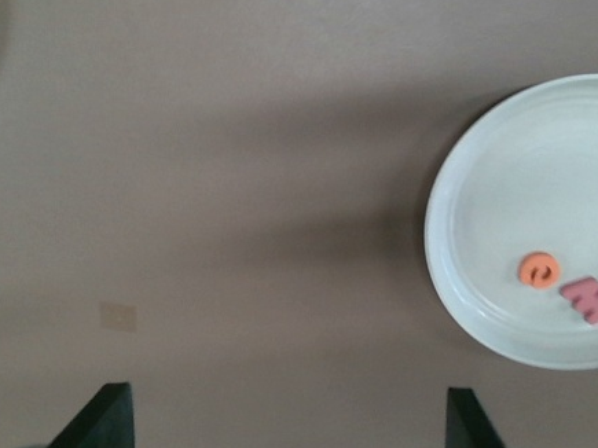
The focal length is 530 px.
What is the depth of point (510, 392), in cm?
40.3
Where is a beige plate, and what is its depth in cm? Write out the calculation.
Pixel: (575, 151)
Endpoints: (586, 74), (586, 368)
Apparent span = 368 - 74 = 294 px
Physical span: about 19.8 cm
Distance = focal length * physical span / apparent span = 530 * 19.8 / 294 = 35.7 cm
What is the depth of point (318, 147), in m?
0.366
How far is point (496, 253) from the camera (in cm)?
36.9
